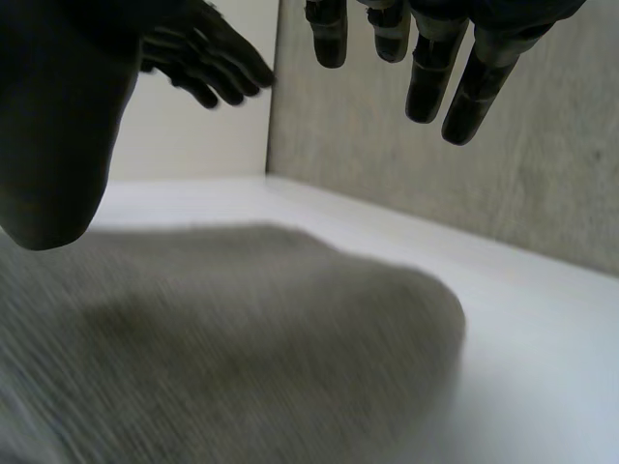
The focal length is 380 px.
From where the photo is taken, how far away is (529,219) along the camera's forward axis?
56.4 cm

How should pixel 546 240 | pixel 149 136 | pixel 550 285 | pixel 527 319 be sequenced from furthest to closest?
1. pixel 149 136
2. pixel 546 240
3. pixel 550 285
4. pixel 527 319

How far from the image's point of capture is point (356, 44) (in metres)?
0.739

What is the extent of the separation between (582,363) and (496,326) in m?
0.073

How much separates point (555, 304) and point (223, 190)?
1.892 feet

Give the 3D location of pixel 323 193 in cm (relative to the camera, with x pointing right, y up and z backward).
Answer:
(3.7, 7.5, -82.0)

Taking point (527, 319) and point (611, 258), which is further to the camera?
point (611, 258)

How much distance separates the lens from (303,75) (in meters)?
0.850

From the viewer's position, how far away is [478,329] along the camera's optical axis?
0.364m

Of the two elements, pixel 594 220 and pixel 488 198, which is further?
pixel 488 198

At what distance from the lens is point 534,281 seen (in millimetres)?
471

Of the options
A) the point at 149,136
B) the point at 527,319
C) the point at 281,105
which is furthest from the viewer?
the point at 281,105

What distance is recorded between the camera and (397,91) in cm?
68.9

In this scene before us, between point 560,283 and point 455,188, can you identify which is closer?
point 560,283

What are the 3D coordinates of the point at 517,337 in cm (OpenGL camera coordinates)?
(19.9, -10.3, -35.6)

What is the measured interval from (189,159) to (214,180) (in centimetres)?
6.9

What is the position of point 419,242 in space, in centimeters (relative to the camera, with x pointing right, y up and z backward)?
(17.1, -2.0, -57.9)

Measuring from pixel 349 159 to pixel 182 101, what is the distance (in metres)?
0.362

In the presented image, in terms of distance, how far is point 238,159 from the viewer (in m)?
0.899

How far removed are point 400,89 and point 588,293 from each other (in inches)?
17.15

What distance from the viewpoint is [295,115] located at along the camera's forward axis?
0.884 meters

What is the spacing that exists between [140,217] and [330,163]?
417 mm

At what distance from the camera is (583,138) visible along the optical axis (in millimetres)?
504
